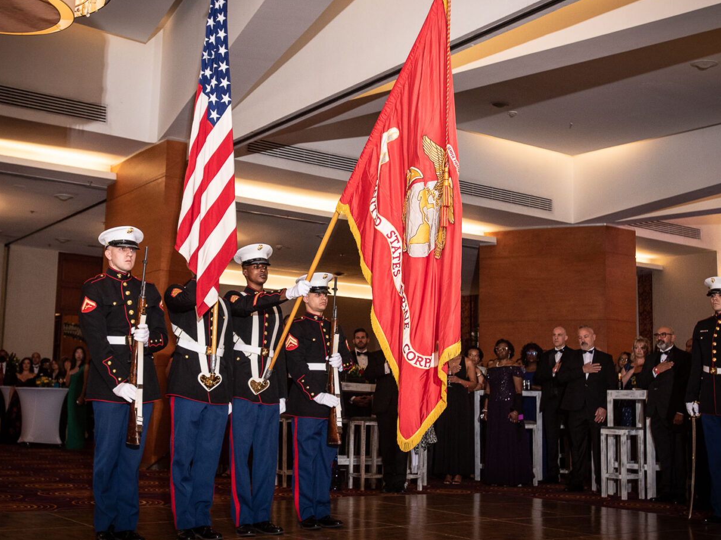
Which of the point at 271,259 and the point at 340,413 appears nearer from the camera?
the point at 340,413

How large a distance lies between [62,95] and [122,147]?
104 centimetres

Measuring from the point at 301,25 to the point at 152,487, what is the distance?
4138mm

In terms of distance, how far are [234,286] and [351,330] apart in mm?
3468

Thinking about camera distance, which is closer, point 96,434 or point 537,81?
point 96,434

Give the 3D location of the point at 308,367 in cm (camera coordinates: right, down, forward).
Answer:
(-33, 62, 532)

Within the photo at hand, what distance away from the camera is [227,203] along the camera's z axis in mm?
4873

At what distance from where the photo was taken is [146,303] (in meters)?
4.59

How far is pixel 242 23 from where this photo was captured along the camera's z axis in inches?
255

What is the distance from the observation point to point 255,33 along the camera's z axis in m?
6.57

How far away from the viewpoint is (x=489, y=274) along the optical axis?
13.6 metres

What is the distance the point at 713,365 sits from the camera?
20.4ft

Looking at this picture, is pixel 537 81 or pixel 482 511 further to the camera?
pixel 537 81

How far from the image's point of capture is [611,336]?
12365mm

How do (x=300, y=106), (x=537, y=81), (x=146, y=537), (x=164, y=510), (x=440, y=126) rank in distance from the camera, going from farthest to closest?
(x=537, y=81), (x=300, y=106), (x=164, y=510), (x=146, y=537), (x=440, y=126)

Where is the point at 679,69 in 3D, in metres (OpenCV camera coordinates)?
(3.28, -2.06, 8.53)

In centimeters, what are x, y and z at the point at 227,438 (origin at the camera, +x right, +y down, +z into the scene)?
(-138, 175, 873)

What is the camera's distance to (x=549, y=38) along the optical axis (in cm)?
650

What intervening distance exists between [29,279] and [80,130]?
293 inches

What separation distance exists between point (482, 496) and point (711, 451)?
6.75 feet

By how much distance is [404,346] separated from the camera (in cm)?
376

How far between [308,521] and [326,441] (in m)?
0.50

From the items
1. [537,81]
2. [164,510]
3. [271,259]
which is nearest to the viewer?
[164,510]
